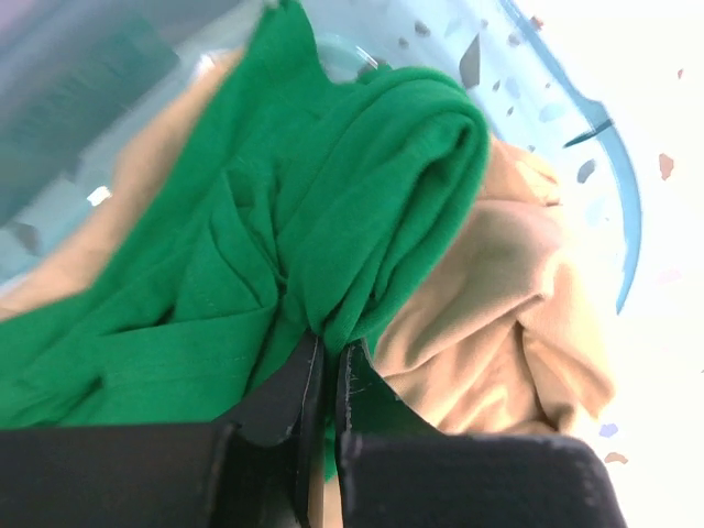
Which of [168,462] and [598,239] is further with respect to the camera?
[598,239]

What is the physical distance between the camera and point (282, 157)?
19.9cm

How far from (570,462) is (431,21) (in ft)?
0.92

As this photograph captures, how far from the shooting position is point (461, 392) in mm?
170

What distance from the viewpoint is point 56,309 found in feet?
0.65

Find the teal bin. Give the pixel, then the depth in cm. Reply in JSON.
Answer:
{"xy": [623, 209], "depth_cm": 28.2}

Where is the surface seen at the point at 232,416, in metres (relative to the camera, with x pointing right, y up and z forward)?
(-0.023, -0.027, 0.077)

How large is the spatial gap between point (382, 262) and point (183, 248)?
0.10m

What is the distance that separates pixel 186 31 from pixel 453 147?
18.5 centimetres

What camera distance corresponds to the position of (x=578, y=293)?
156mm

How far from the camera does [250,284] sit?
6.65 inches

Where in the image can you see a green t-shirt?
(330,209)

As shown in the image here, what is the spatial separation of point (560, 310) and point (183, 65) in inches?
9.00

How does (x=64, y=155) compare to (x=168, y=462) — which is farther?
(x=64, y=155)

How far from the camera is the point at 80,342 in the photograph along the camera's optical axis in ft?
0.60

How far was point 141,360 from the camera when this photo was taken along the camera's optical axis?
0.564 feet

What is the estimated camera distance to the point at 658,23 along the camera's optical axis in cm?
27.6

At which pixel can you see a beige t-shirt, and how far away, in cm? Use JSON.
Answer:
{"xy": [495, 308], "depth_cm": 14.6}

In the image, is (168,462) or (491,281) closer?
(168,462)

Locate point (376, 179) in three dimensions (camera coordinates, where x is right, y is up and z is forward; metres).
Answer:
(0.005, 0.026, 0.125)
